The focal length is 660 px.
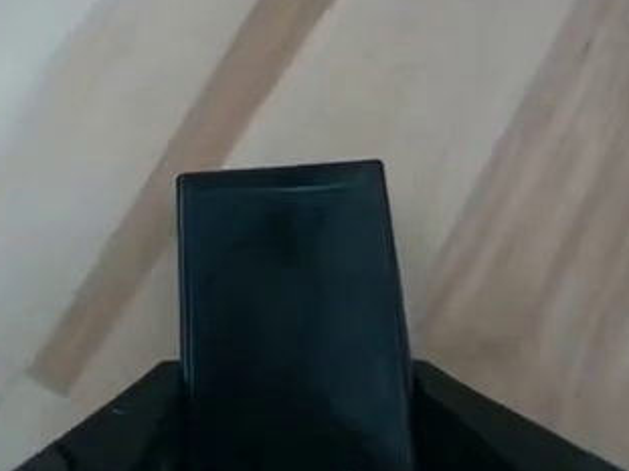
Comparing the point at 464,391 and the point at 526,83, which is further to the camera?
the point at 526,83

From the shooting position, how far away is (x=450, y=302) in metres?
0.11

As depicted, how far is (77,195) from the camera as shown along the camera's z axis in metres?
0.11

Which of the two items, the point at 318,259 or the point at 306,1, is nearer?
the point at 318,259

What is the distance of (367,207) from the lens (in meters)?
0.10

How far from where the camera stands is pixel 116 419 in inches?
3.09

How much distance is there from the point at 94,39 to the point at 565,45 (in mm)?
87

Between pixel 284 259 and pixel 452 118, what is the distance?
47mm

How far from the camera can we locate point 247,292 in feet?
0.30

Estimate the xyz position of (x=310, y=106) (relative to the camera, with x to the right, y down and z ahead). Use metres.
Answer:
(-0.001, -0.023, 0.120)

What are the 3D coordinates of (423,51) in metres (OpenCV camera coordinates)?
(0.020, -0.034, 0.126)

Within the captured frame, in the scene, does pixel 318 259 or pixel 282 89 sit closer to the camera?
pixel 318 259

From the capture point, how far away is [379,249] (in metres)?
0.10

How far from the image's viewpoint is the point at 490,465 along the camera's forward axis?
77 mm

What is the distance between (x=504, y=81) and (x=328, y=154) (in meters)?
0.04

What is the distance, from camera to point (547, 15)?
13.1cm

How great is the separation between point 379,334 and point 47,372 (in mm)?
52
